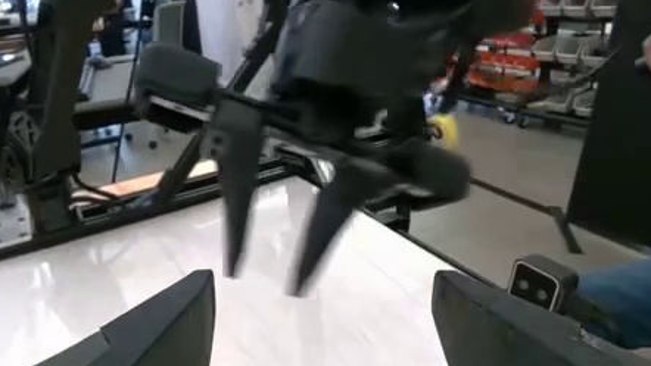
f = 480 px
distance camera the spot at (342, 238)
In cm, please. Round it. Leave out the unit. 57
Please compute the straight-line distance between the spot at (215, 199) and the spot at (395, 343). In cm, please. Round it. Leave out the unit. 38
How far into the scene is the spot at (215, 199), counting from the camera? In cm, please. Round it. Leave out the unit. 70
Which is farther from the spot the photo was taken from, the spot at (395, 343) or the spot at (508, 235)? spot at (508, 235)
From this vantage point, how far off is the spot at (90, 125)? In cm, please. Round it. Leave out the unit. 106
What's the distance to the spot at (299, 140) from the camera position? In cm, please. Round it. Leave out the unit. 26
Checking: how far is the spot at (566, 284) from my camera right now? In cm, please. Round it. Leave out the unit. 41
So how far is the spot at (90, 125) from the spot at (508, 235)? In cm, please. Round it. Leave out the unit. 183
